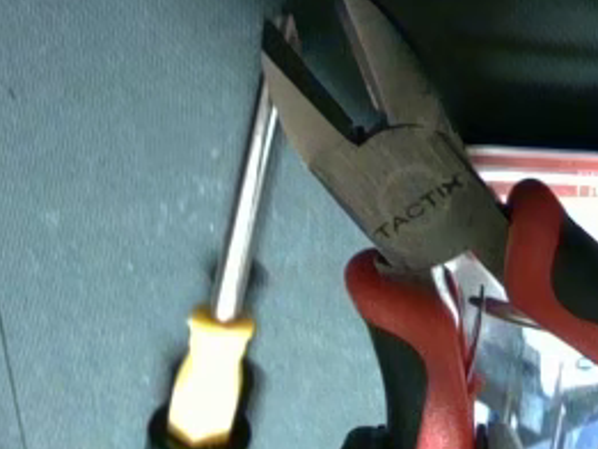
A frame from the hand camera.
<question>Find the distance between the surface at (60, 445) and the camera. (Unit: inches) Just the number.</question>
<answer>6.1</answer>
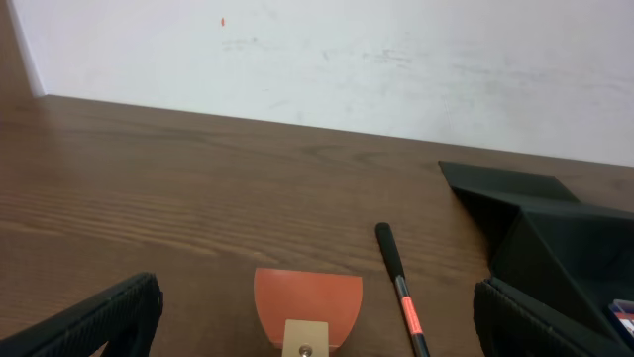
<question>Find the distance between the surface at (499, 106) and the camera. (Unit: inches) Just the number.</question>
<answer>22.3</answer>
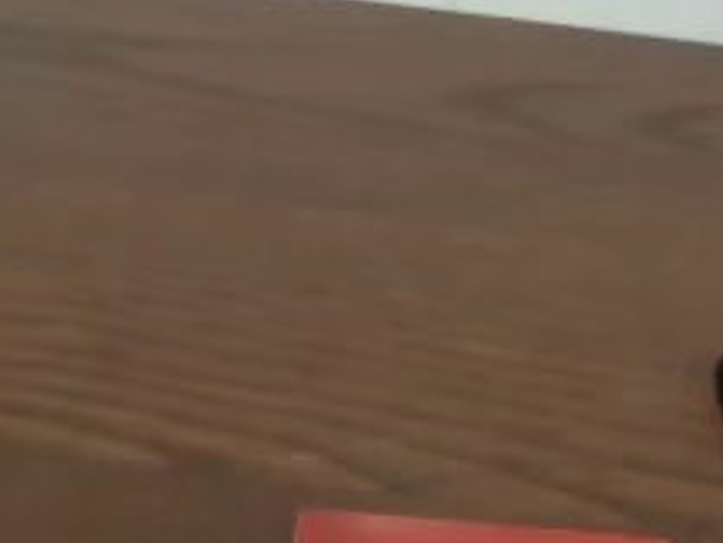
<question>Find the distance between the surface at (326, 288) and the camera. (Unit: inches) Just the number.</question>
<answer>16.1</answer>
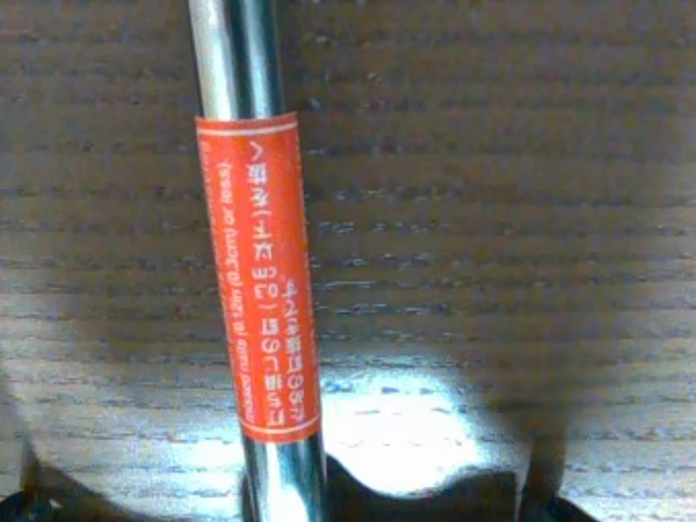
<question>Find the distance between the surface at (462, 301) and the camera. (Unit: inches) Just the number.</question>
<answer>3.3</answer>
